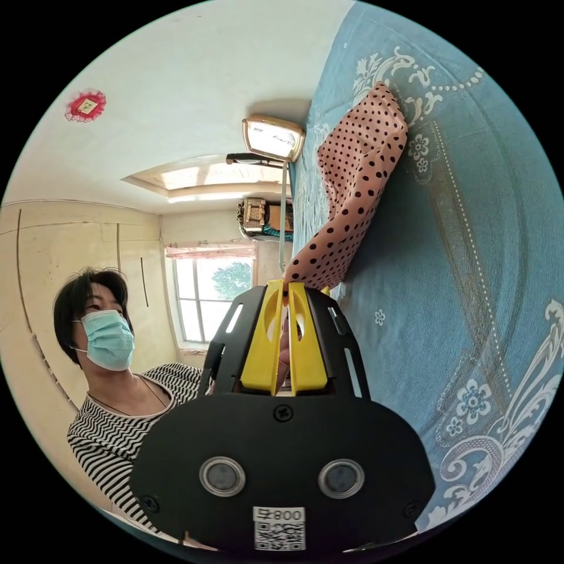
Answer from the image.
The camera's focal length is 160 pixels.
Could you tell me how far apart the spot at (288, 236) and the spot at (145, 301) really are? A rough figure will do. ~355 cm
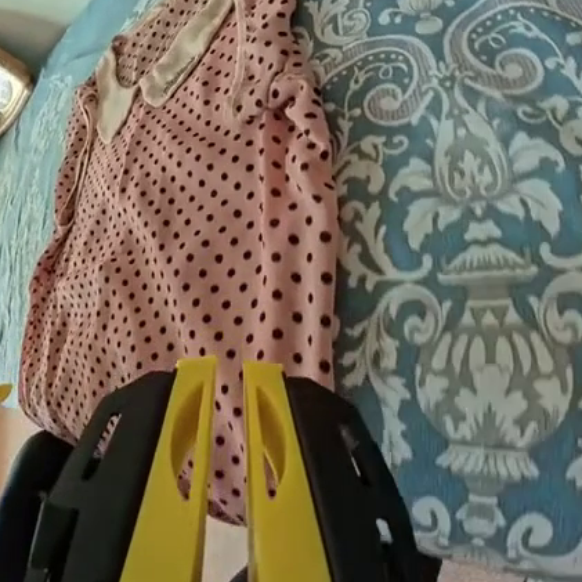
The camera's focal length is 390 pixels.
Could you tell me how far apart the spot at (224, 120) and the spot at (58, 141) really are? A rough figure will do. ~60 cm
